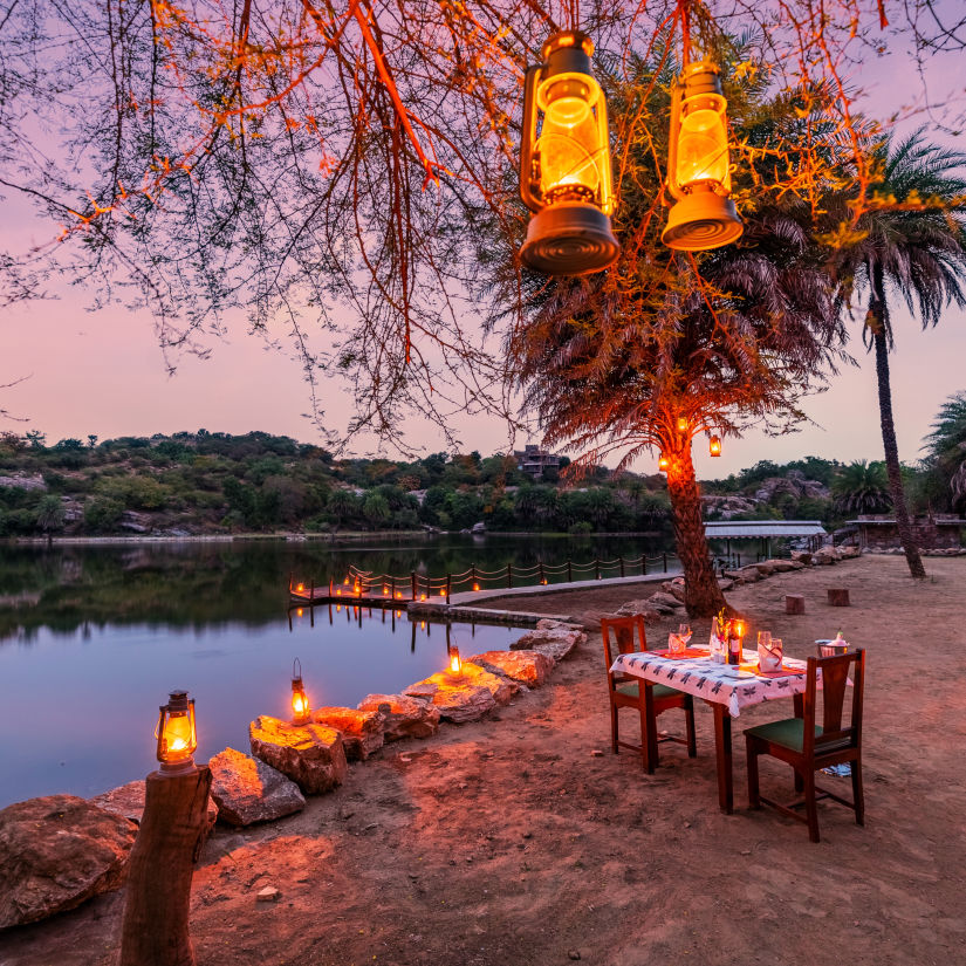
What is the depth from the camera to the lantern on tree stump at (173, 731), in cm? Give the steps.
Edges: (176, 690), (176, 771)
Real span across the view ≈ 33.4 cm
Span in the image = 771 - 690 = 81 px
Focal length ≈ 600 px
Depth = focal length × real span / span in the image = 600 × 33.4 / 81 = 247.4 cm
